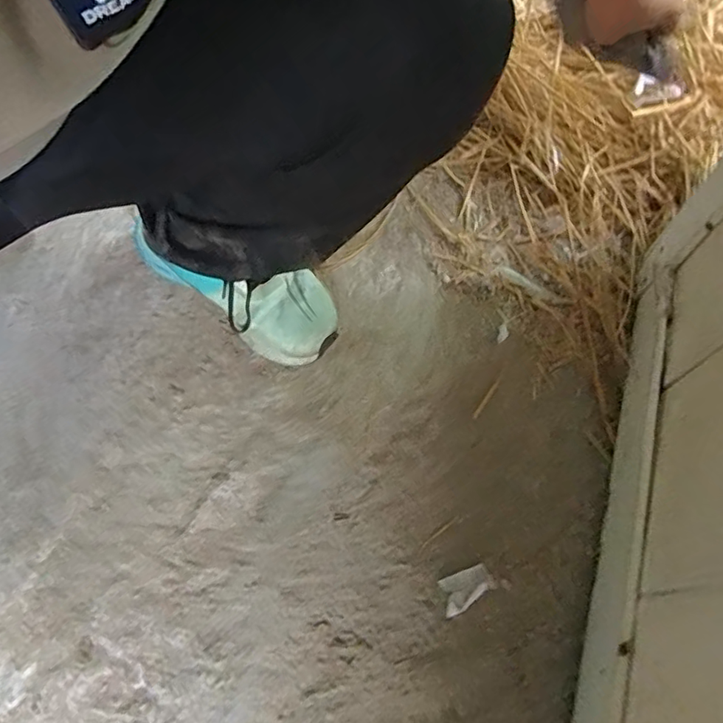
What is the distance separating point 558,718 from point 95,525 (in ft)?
1.603

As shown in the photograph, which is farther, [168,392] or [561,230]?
[561,230]

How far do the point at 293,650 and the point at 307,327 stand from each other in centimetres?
32.8

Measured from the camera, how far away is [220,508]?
56.7 centimetres

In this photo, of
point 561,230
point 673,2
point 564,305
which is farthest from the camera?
point 561,230

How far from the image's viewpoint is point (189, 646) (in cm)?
50.5

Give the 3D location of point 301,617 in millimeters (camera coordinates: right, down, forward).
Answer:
(-58, 249, 514)

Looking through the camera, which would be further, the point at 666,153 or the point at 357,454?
the point at 666,153

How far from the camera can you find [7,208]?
39.2 centimetres

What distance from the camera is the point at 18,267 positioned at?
693 mm

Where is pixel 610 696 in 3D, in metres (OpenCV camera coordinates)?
(0.194, 0.261, 0.413)

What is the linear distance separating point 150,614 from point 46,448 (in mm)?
221

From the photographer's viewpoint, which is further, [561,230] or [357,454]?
[561,230]

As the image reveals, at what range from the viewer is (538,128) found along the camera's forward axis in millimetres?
780

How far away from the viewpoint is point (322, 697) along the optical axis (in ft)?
1.596

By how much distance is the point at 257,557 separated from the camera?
21.36 inches

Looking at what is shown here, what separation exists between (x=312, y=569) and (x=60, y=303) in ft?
1.510

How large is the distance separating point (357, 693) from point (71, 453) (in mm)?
391

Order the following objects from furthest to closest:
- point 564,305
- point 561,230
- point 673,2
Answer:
point 561,230 > point 564,305 > point 673,2

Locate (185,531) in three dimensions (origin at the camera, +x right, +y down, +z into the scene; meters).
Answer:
(-0.185, 0.179, 0.557)

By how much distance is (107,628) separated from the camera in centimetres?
51.1

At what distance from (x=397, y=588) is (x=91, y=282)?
53.4cm

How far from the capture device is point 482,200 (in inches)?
30.22
